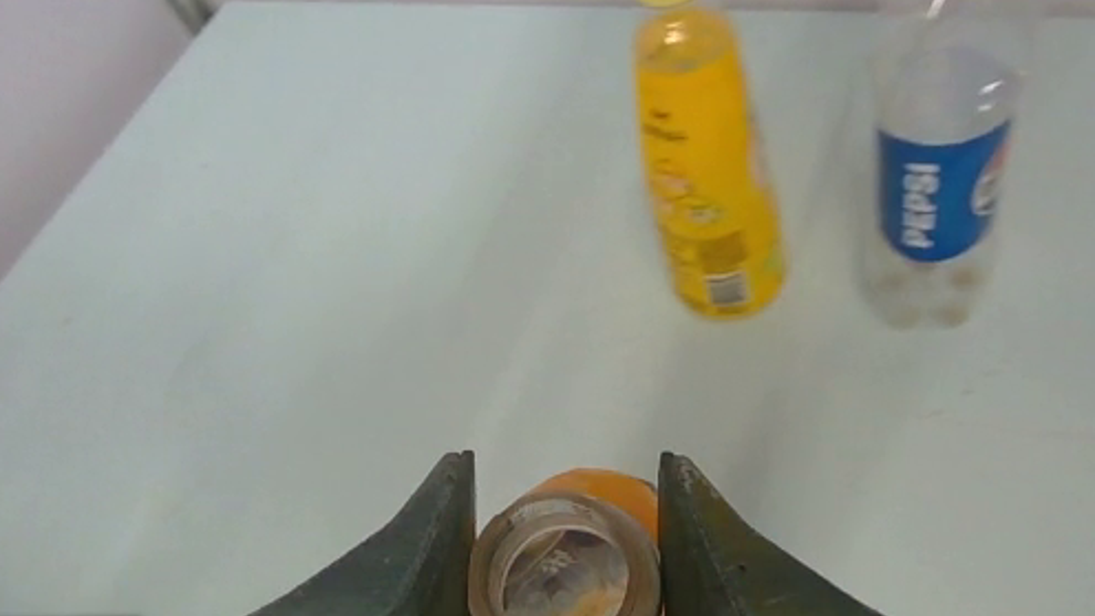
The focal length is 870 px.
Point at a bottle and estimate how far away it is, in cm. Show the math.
Pixel: (709, 186)
Endpoints: (640, 136), (752, 109)
Apparent size = √((752 - 640)² + (136 - 109)²) = 115 px
Real size ≈ 5.2 cm
Depth = focal length × real size / apparent size = 870 × 5.2 / 115 = 39.3 cm
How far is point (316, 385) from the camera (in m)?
0.56
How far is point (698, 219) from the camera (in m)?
0.43
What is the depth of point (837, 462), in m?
0.44
